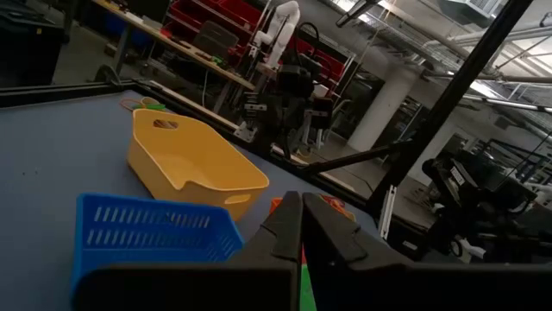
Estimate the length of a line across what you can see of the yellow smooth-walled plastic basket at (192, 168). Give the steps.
Physical span: about 20.4 cm
Edges: (131, 146), (268, 184)
Span in the image = sqrt((268 - 131)^2 + (184 - 146)^2) = 142 px
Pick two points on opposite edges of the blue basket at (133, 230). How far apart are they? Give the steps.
Physical span: about 15.9 cm
Edges: (75, 241), (228, 213)
Span in the image = sqrt((228 - 75)^2 + (241 - 213)^2) = 156 px
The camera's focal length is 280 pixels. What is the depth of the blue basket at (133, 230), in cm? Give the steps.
Depth = focal length * physical span / span in the image = 280 * 15.9 / 156 = 28.5 cm
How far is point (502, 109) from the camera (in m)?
4.171
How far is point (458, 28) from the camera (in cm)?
392.0
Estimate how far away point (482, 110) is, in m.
4.241
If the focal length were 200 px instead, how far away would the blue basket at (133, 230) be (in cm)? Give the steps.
Depth = focal length * physical span / span in the image = 200 * 15.9 / 156 = 20.4 cm
